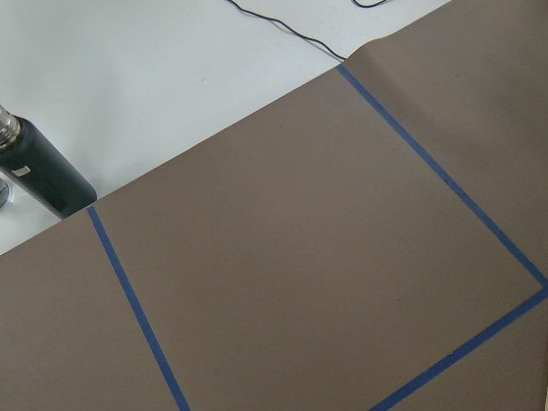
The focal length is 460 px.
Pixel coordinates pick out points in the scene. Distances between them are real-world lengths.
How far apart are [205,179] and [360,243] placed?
22.0cm

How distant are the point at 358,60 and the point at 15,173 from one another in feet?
1.605

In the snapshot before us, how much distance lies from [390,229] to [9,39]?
0.861 metres

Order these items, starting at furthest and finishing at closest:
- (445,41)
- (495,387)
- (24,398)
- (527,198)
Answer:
(445,41), (527,198), (24,398), (495,387)

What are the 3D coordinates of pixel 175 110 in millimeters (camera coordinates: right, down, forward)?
(-171, -166, 801)

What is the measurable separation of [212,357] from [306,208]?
0.210 metres

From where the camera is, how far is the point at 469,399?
0.454 metres

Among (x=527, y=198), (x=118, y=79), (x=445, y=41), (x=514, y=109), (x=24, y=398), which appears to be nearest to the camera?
(x=24, y=398)

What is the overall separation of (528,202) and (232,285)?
14.35 inches

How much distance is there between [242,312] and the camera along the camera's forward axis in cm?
52.0

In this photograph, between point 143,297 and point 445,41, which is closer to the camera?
point 143,297

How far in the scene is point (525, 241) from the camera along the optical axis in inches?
20.55

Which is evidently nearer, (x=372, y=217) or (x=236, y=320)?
(x=236, y=320)

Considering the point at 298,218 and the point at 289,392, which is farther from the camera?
the point at 298,218

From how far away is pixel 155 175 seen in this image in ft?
2.030

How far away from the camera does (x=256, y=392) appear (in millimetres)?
479

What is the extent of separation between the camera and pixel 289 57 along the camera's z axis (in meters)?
0.829

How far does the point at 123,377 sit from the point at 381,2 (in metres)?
0.773

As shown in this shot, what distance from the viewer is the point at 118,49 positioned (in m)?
0.884

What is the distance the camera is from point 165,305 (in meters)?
0.534

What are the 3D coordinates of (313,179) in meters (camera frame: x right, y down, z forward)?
(0.050, -0.033, 0.589)

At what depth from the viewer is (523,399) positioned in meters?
0.449

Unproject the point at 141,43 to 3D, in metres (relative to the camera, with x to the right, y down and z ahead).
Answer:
(-0.254, -0.311, 0.885)
